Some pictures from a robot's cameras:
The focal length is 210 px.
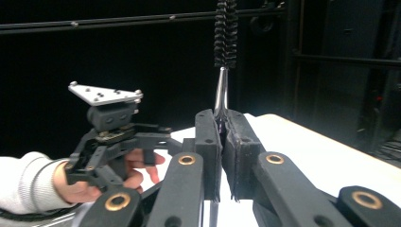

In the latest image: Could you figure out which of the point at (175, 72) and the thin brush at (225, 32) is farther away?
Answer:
the point at (175, 72)
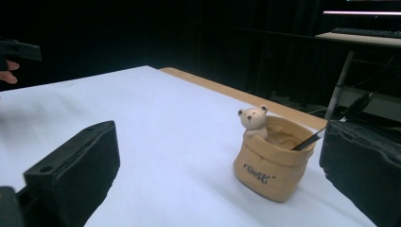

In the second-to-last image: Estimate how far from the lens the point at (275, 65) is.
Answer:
about 147.3 centimeters
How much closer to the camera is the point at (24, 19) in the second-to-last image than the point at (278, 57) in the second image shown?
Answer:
107.9 centimeters
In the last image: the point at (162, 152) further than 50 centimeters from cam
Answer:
no
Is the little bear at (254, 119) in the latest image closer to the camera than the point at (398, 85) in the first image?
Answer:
yes
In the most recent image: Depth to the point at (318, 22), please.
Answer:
about 165.0 centimeters
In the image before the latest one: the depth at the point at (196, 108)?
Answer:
about 136.1 centimeters
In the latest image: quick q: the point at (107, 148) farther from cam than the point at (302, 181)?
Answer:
no
